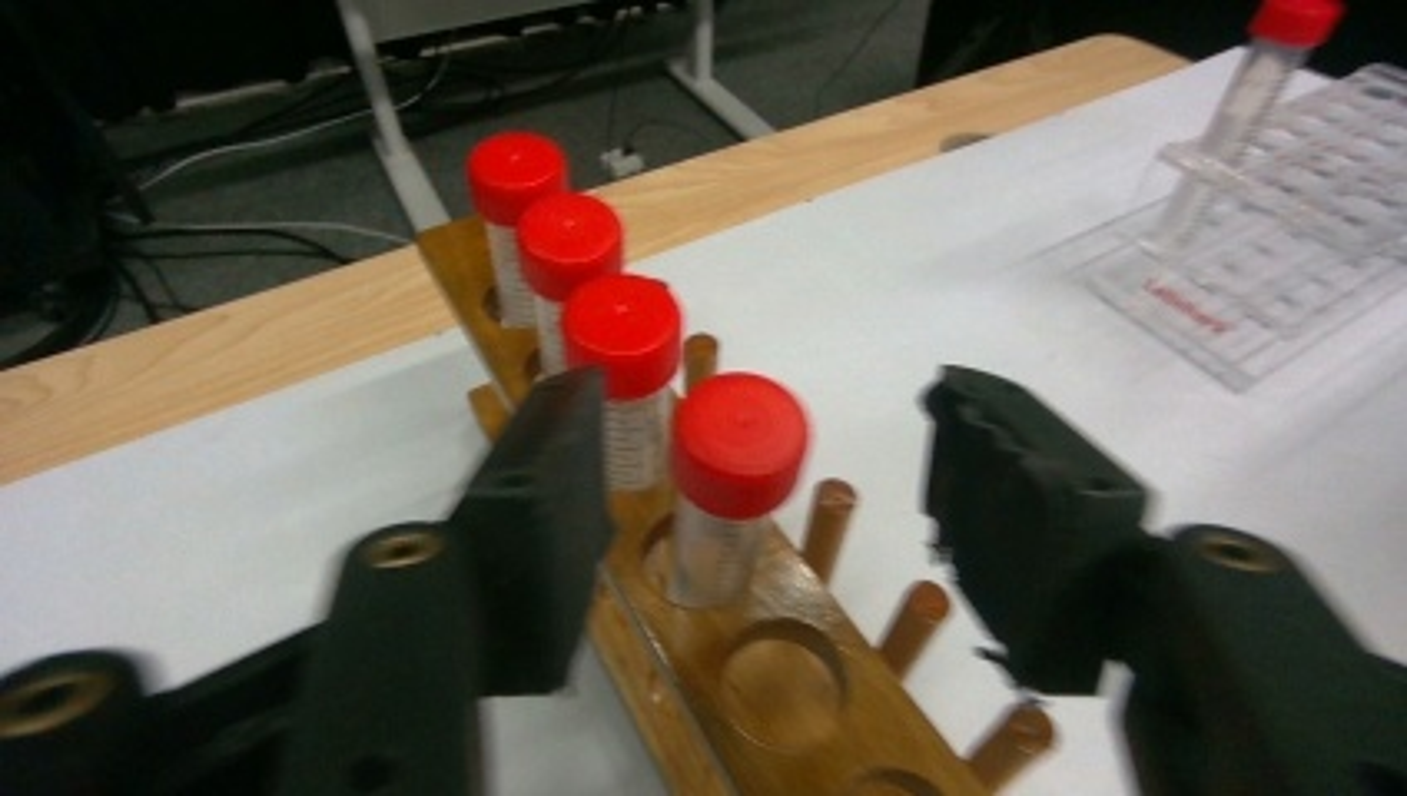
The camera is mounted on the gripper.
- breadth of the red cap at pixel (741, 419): 2 cm
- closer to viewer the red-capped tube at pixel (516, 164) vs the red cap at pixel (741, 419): the red cap
